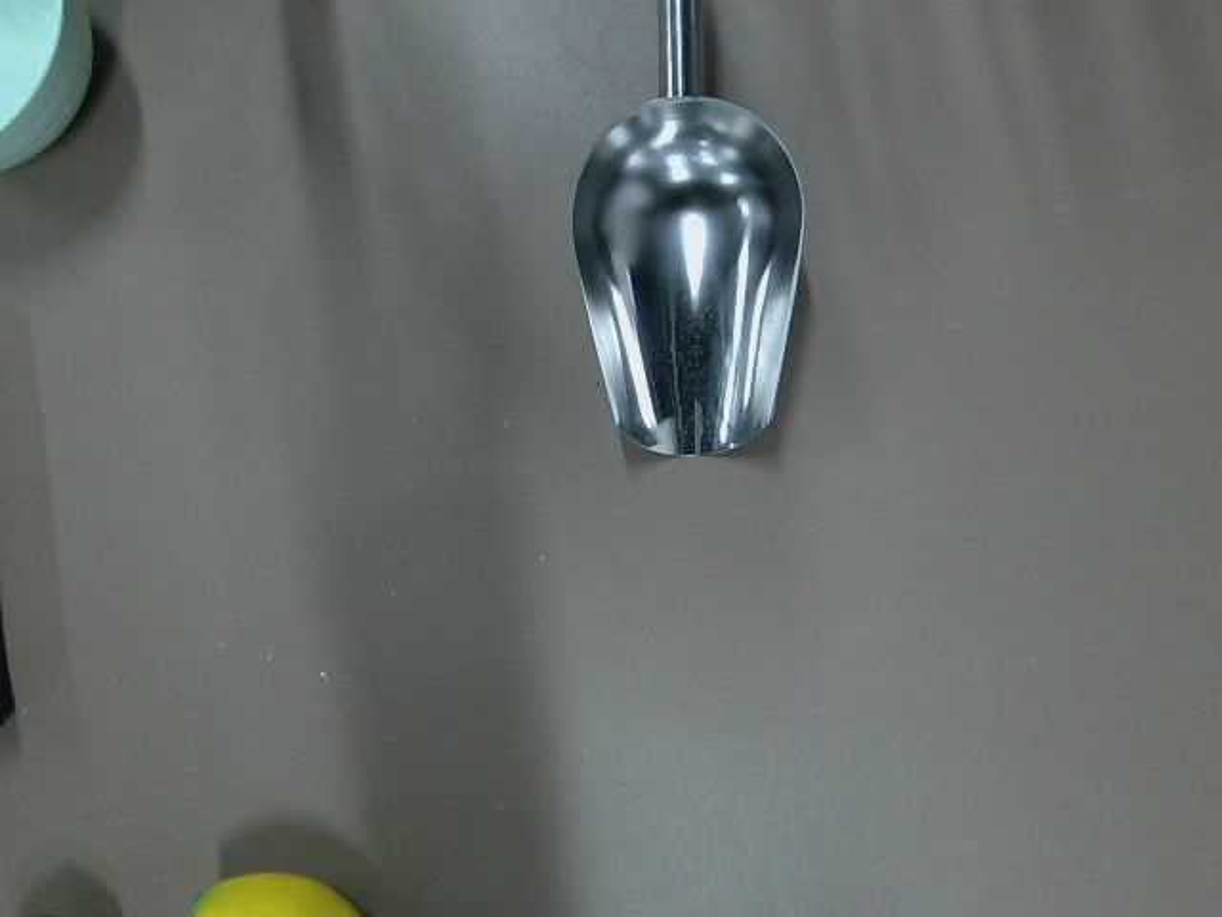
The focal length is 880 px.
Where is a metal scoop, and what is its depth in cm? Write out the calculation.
Pixel: (692, 325)
Endpoints: (573, 228), (802, 228)
Apparent span = 802 - 573 = 229 px
True span ≈ 9.5 cm
Distance = focal length · true span / apparent span = 880 · 9.5 / 229 = 36.5 cm
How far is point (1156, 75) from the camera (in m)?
0.392
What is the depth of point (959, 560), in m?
0.387
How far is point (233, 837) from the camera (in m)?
0.404
